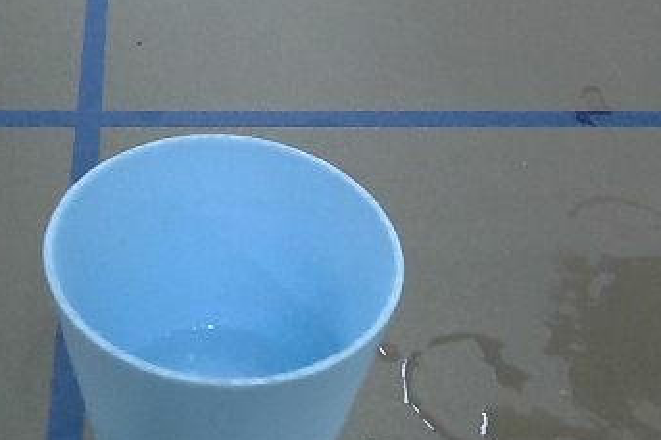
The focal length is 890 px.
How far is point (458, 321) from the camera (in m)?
0.293
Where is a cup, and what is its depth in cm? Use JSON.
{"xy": [223, 271], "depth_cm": 24.0}
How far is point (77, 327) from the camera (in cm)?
17.0
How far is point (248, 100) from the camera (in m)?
0.378
